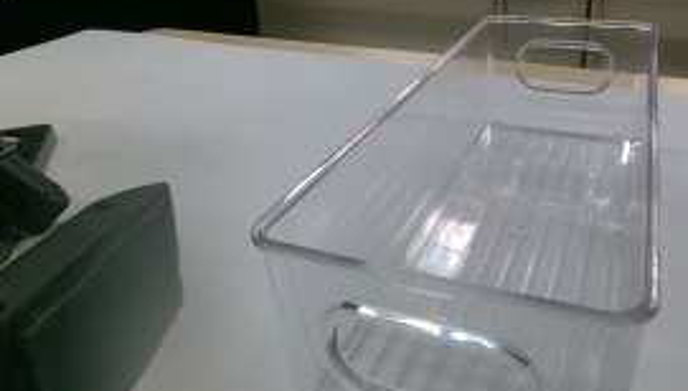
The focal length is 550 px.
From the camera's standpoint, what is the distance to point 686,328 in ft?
0.644

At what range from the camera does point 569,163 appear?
12.04 inches

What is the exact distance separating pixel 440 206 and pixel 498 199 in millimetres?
32

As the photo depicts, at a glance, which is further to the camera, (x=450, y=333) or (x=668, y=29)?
(x=668, y=29)

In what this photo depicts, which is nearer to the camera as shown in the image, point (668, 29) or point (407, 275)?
point (407, 275)

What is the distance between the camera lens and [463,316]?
128 millimetres

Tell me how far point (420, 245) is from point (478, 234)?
0.029 meters

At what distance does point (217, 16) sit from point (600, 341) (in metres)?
1.509

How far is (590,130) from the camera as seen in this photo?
0.331 m

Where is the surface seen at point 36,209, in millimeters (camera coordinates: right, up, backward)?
(-152, -6, -289)

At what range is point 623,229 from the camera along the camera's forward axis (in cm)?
25.0

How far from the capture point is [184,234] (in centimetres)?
28.7

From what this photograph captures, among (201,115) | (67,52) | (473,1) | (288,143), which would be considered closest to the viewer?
(288,143)

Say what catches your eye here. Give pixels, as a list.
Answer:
- clear plastic bin (491, 229)

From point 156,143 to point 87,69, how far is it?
21.8 cm

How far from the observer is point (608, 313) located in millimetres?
111

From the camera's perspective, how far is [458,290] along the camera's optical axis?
0.407 ft

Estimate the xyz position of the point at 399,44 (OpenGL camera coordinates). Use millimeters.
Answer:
(173, 460, -1647)
